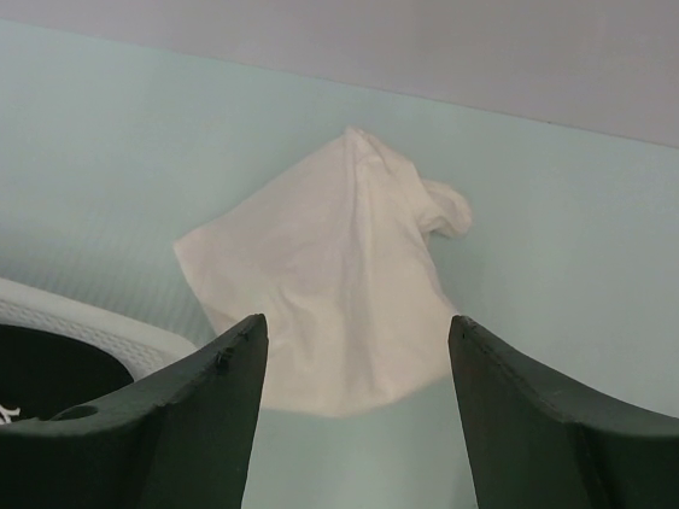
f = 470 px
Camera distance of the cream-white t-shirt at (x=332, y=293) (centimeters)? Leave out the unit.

38.2

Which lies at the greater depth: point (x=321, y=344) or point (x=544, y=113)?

point (x=544, y=113)

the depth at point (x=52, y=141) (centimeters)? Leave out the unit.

53.2

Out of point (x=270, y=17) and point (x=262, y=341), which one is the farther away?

point (x=270, y=17)

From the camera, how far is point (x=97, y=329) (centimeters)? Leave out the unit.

35.6

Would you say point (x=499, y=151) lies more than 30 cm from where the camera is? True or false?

true

